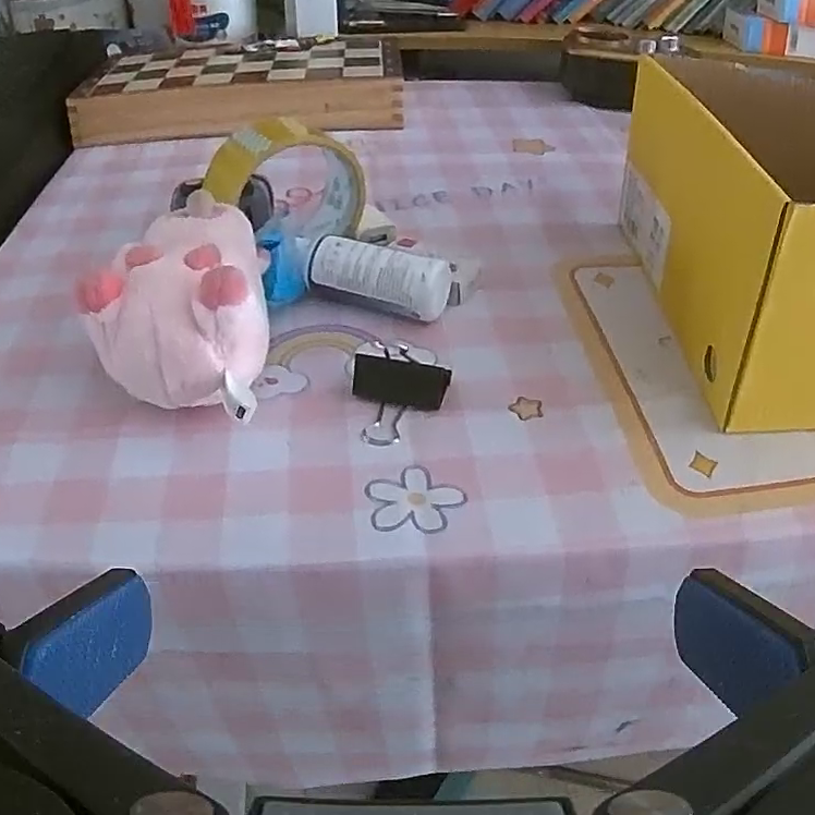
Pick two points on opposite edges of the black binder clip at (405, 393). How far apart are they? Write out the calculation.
True size ~ 4.2 cm
Edges: (352, 393), (445, 393)
Size in the image = 445 - 352 = 93 px
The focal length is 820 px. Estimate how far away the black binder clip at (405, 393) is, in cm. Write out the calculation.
Depth = focal length * true size / size in the image = 820 * 4.2 / 93 = 37.0 cm
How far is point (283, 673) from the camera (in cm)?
33.3
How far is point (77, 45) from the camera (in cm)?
69.4
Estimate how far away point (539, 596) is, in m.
0.309
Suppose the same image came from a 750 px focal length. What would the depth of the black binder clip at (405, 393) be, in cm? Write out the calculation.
Depth = focal length * true size / size in the image = 750 * 4.2 / 93 = 33.9 cm
